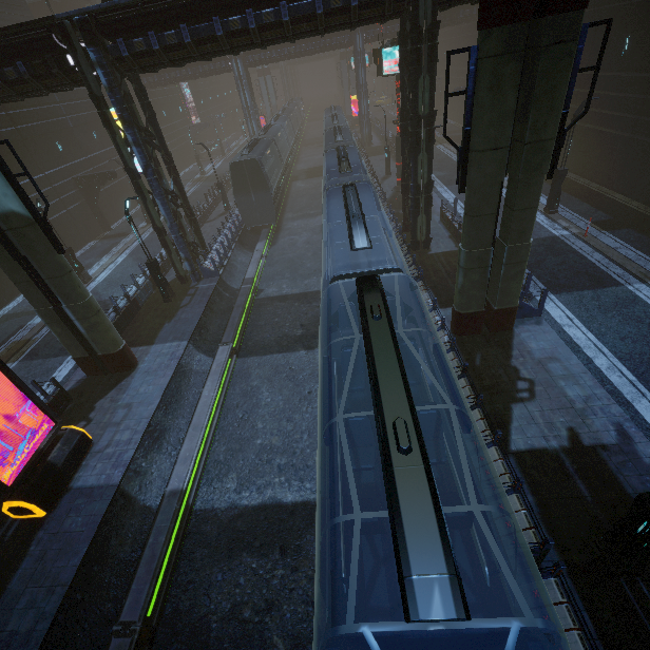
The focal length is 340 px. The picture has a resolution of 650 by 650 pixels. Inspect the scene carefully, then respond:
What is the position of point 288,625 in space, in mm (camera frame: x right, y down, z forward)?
(-857, 7052, 7956)

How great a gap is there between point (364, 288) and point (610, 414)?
8.30 meters

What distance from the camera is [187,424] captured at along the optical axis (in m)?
13.0

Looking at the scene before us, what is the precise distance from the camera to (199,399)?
13.1 m

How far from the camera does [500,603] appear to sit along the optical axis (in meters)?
5.31

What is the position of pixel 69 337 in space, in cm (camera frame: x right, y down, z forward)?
(-1013, 47, 1327)

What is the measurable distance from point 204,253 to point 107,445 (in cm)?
1264

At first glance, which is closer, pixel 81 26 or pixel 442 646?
pixel 442 646

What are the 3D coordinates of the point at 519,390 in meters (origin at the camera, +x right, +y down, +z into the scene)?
(6.16, 2.08, 10.76)

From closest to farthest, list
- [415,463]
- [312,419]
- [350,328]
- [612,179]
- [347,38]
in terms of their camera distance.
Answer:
[415,463]
[350,328]
[312,419]
[612,179]
[347,38]

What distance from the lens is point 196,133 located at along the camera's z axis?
53071 mm

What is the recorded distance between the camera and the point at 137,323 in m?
17.6

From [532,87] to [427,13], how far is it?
782 centimetres

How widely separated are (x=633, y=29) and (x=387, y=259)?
19929 mm

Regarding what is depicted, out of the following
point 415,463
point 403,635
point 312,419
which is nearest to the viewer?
point 415,463

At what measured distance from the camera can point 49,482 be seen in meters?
9.93

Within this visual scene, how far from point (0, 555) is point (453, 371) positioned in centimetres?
1379

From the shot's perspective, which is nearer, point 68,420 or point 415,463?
point 415,463

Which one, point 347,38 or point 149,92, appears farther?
point 149,92

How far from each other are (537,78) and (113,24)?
15268mm

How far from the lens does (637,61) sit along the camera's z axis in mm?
18594

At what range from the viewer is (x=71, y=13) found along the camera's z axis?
40.5 feet

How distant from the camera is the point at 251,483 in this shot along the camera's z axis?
1085 centimetres
